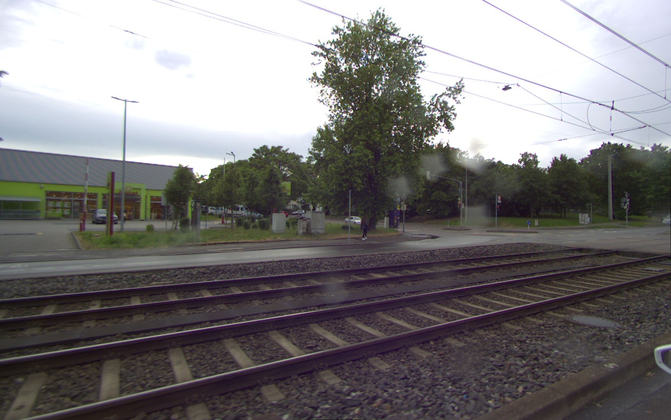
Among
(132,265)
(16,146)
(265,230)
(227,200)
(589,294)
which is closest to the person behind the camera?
(589,294)

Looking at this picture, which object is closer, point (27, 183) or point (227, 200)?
point (227, 200)

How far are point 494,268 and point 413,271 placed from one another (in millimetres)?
2950

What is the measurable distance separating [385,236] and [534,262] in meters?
12.3

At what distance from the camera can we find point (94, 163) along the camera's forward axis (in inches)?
1734

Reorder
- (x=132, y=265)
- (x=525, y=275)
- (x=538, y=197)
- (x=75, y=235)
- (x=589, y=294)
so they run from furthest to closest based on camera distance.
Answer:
1. (x=538, y=197)
2. (x=75, y=235)
3. (x=132, y=265)
4. (x=525, y=275)
5. (x=589, y=294)

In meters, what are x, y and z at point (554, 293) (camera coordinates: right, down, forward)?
(4.70, 1.69, 7.49)

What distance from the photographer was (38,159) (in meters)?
40.6

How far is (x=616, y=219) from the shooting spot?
4853 centimetres

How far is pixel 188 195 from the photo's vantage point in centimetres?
2389

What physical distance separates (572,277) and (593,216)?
56170mm

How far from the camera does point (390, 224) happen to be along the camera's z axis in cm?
3194

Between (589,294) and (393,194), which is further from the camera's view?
(393,194)

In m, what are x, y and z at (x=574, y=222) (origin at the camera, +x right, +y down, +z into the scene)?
(31.93, 1.23, 46.57)

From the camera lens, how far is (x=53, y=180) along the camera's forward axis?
41452mm

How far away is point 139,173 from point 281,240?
3801cm

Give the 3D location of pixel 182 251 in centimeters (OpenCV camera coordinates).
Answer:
(-687, 164, 1518)

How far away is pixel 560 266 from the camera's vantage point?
10.9 m

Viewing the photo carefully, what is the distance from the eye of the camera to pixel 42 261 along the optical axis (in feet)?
38.5

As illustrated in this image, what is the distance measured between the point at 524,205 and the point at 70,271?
6334cm

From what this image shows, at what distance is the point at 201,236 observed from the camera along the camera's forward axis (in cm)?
1798

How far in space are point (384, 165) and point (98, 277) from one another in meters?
18.3

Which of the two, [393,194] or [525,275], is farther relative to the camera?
[393,194]
